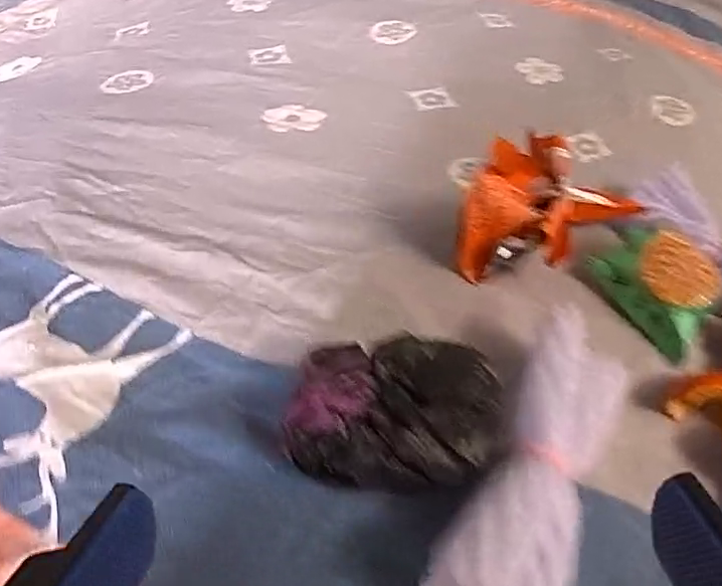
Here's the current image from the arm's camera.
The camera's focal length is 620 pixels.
Q: Could you estimate how far point 275,227 is from the camera? I need it in metres.
A: 0.365
Q: I want to know how far point 211,414 is from the bed @ 221,113. I need it in metres.
A: 0.281
Q: How much distance separates the camera from the dark crumpled bag? I need it in metres.
A: 0.215
Q: Would you say point 129,537 sits under 0.2 m away from the camera?
A: yes
Q: Could you work out the distance between the orange snack wrapper @ 522,214 and point 80,440? I need it in metres.
A: 0.247
